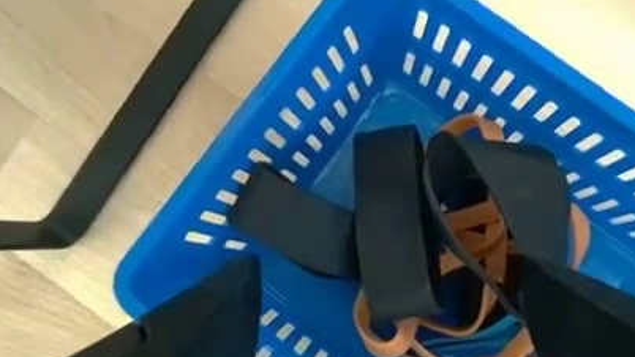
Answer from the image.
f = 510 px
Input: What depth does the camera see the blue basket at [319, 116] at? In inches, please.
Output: 6.2
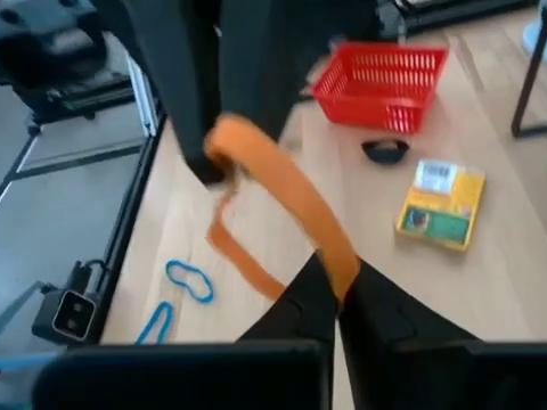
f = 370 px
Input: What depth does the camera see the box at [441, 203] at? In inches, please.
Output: 14.7
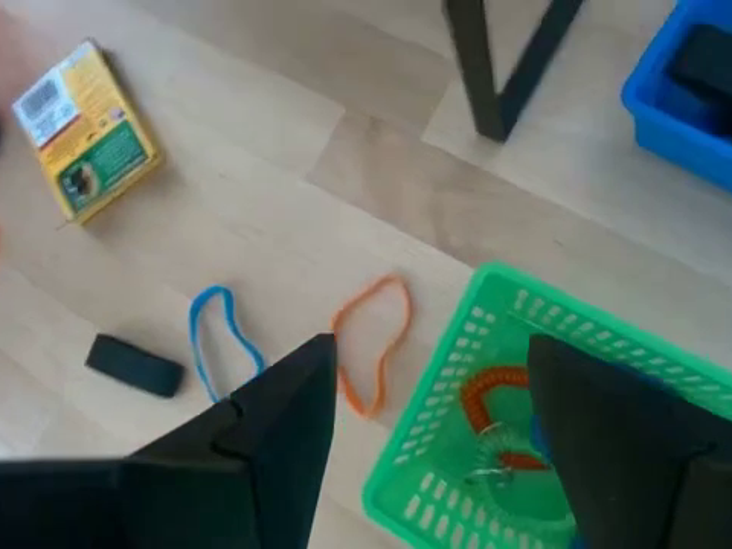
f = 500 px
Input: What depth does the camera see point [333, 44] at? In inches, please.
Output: 11.2
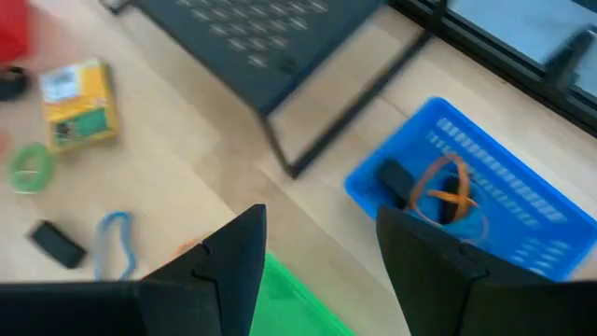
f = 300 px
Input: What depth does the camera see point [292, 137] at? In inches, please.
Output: 12.3
